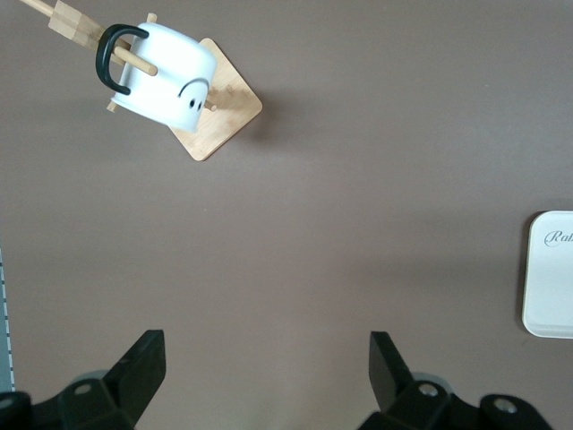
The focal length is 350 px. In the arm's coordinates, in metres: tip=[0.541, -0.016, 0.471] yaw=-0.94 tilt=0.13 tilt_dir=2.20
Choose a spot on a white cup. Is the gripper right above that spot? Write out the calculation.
White cup: pixel (170, 98)
Going straight down, the gripper lands at: (317, 229)
Gap right in the image ≈ -0.129 m
Gap up in the image ≈ 0.168 m
Image right, in the arm's axes = (cos(yaw), sin(yaw)) = (cos(-0.94), sin(-0.94)) = (0.590, -0.808)
Image up, in the arm's axes = (-sin(yaw), cos(yaw)) = (0.808, 0.590)
Move = gap right × image right + gap up × image up = -0.129 × (0.590, -0.808) + 0.168 × (0.808, 0.590) = (0.060, 0.203) m
Goal = tip + move = (0.541, -0.016) + (0.060, 0.203) = (0.601, 0.187) m
Distance to move = √(0.060² + 0.203²) = 0.212 m
Lined up (within 0.02 m)? 0.212 ≥ 0.02, so no
